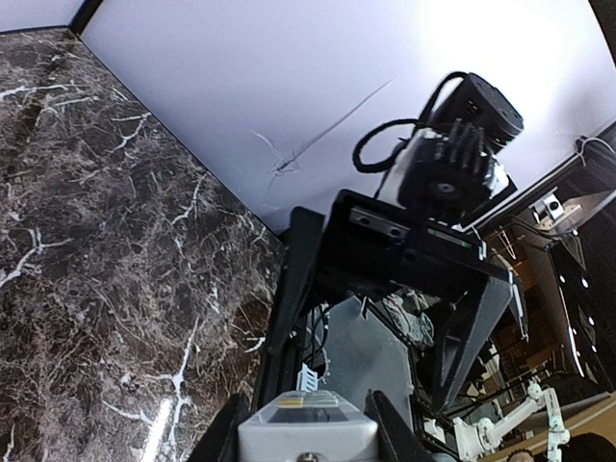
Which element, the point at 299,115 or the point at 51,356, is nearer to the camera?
the point at 51,356

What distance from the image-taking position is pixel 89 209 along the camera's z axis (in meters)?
0.368

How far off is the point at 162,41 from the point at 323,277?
2.109 ft

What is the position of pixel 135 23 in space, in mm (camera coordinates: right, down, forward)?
(-359, -454, 558)

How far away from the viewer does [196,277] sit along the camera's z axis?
0.465 metres

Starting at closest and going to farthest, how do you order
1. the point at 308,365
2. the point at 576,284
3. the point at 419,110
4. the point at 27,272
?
the point at 27,272 → the point at 308,365 → the point at 419,110 → the point at 576,284

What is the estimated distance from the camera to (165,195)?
50.4 cm

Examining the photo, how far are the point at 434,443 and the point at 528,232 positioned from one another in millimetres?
596

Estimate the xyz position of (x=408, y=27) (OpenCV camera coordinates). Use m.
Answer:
(0.212, -0.399, 0.535)

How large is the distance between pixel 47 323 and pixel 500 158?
0.854 meters

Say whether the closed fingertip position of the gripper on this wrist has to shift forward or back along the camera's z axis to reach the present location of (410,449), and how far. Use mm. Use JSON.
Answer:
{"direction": "back", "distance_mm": 33}

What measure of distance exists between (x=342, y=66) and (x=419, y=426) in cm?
87.6

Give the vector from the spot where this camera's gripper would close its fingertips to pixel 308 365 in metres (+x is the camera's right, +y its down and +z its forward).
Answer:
(0.012, 0.179, 0.456)

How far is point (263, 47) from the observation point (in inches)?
22.95

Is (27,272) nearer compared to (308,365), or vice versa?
(27,272)

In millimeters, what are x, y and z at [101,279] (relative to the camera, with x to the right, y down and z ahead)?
(-230, 55, 334)

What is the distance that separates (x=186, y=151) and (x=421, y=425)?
877mm

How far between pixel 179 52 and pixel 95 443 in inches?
26.99

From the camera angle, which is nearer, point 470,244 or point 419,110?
point 470,244

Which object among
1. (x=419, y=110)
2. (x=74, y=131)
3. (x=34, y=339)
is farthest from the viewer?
(x=419, y=110)

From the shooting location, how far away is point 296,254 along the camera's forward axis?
0.181 meters

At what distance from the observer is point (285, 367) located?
0.500 m

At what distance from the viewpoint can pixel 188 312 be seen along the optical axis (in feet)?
1.363

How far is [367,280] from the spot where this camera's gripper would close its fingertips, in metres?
0.134

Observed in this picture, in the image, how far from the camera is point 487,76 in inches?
22.12

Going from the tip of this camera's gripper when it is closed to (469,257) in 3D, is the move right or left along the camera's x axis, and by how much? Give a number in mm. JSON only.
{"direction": "right", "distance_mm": 98}

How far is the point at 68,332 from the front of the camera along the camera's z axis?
26.7cm
